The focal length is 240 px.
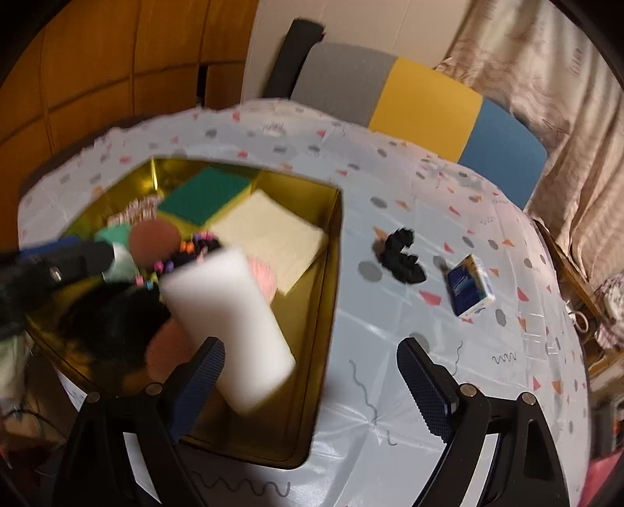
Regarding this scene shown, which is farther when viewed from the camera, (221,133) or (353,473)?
(221,133)

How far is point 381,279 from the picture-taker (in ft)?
0.871

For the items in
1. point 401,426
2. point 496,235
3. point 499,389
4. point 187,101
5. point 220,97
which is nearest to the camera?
point 401,426

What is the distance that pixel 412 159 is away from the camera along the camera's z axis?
655 mm

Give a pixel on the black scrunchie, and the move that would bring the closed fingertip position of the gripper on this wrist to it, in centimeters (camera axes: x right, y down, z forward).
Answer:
(401,257), offset (11.0, -5.5, 14.7)

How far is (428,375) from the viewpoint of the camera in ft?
0.255

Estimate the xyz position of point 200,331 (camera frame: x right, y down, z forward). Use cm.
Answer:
(-6.6, 3.5, 13.0)

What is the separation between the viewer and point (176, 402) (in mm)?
61

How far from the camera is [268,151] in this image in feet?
1.358

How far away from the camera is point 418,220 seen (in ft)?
1.239

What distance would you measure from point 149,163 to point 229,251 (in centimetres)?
24.3

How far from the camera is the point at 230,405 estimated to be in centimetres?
14.2

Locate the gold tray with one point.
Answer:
(332, 273)

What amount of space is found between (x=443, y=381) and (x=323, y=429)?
0.115 m

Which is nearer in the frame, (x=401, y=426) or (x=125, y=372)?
(x=125, y=372)

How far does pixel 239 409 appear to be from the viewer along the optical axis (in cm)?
14.2

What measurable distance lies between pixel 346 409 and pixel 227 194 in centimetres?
24.1

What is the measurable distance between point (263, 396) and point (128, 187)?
11.62 inches

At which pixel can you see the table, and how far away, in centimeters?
[390,351], 20.8 centimeters

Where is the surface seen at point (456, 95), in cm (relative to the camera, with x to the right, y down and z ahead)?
(55.9, -67.5, 59.5)
